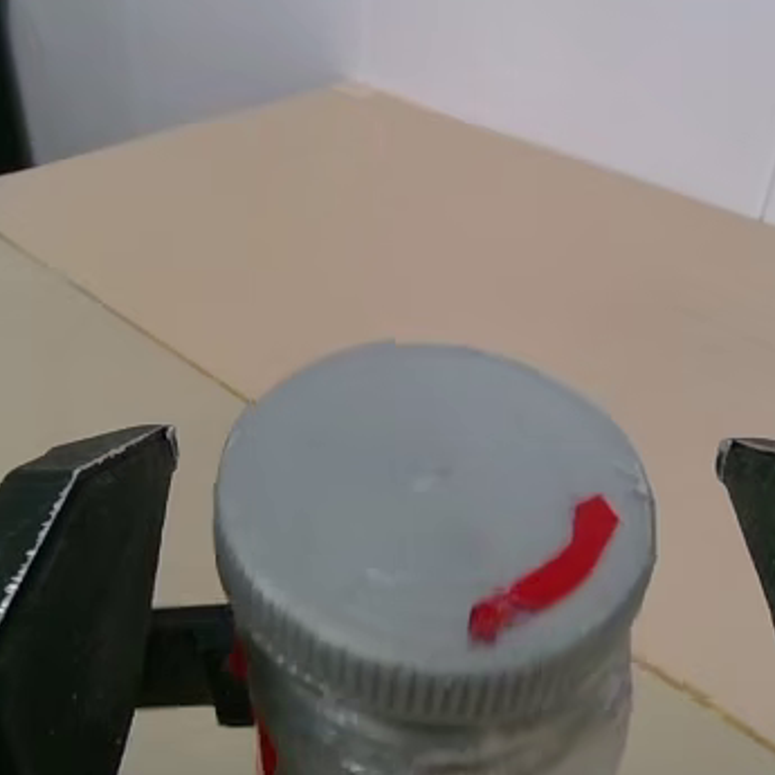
Tell me how wide the grey lid seen at (x=430, y=508) is. 4.0 cm
